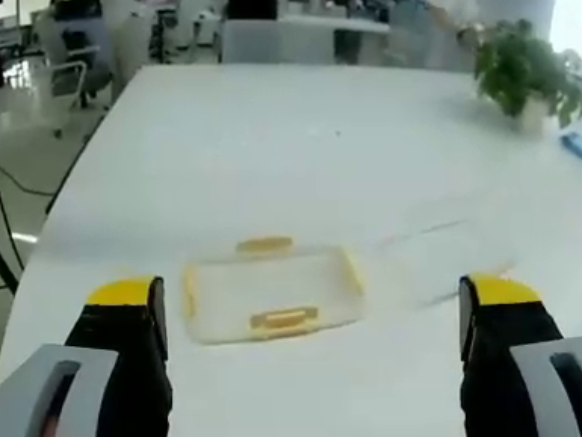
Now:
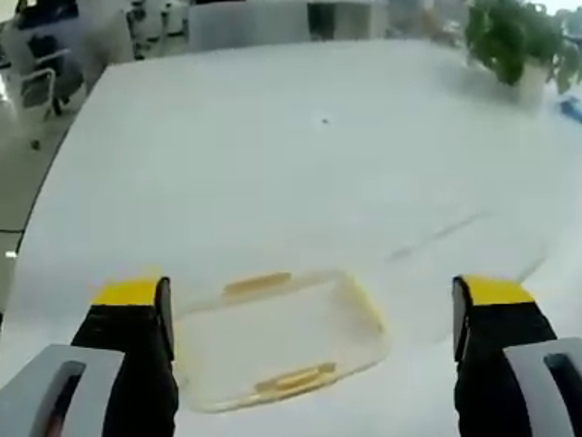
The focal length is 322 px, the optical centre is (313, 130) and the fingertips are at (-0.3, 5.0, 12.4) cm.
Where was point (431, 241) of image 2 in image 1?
[419, 234]
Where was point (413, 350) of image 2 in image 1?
[391, 314]
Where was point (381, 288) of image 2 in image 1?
[369, 263]
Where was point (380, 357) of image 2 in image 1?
[360, 317]
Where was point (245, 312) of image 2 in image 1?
[249, 268]
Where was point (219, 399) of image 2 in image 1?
[217, 334]
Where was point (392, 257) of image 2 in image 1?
[381, 241]
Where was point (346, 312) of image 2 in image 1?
[336, 278]
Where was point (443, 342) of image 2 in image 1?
[421, 312]
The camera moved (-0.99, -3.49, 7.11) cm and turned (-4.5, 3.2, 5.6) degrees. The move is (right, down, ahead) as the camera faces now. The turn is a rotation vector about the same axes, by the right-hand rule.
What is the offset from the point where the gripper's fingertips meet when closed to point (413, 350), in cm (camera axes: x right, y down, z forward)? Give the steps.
In image 1: (391, 314)
Lens distortion: too large to triangulate
Estimated depth ≈ 21.8 cm
Right of the camera ≈ 8.5 cm
Down from the camera ≈ 18.7 cm
Offset = (right, down, depth) - fingertips = (8.5, 18.7, 21.8) - (-0.3, 5.0, 12.4) = (8.8, 13.7, 9.4) cm
Would closing now pinch that exact spot? no
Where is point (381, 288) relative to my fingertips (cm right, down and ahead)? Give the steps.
In image 1: (369, 263)
Lens distortion: too large to triangulate
Estimated depth ≈ 28.0 cm
Right of the camera ≈ 6.6 cm
Down from the camera ≈ 15.2 cm
Offset = (right, down, depth) - fingertips = (6.6, 15.2, 28.0) - (-0.3, 5.0, 12.4) = (6.9, 10.2, 15.6) cm
Would closing now pinch that exact spot? no
